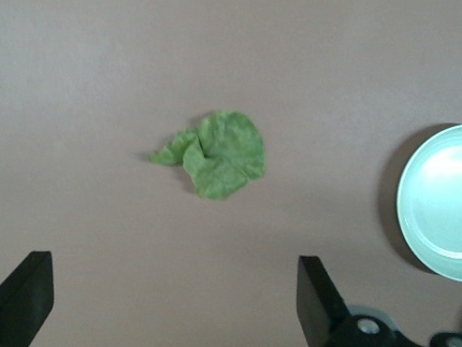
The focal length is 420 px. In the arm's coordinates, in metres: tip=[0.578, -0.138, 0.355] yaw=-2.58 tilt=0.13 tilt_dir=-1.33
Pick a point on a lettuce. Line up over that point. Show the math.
Lettuce: pixel (216, 156)
Where the gripper would land: (183, 177)
Gap right in the image ≈ 0.042 m
Gap up in the image ≈ 0.027 m
Image right, in the arm's axes = (cos(yaw), sin(yaw)) = (cos(-2.58), sin(-2.58)) = (-0.846, -0.533)
Image up, in the arm's axes = (-sin(yaw), cos(yaw)) = (0.533, -0.846)
Move = gap right · image right + gap up · image up = 0.042 · (-0.846, -0.533) + 0.027 · (0.533, -0.846) = (-0.021, -0.045) m
Target = tip + move = (0.578, -0.138) + (-0.021, -0.045) = (0.557, -0.183) m
Distance to move = √((-0.021)² + (-0.045)²) = 0.050 m
Lined up before moving (within 0.02 m)? 0.050 ≥ 0.02, so no
